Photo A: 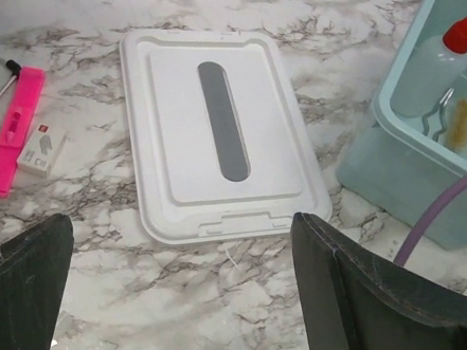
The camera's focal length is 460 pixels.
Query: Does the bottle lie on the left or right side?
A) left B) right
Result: B
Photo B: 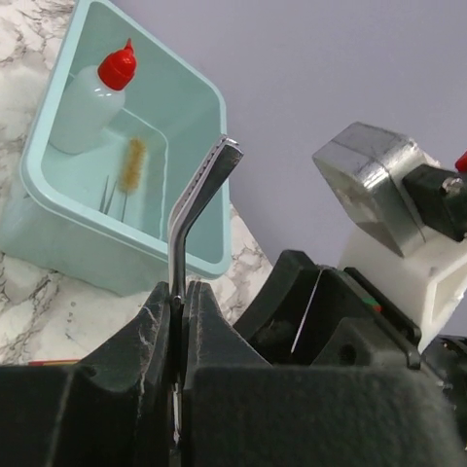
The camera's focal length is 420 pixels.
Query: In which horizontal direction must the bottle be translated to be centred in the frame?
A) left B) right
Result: B
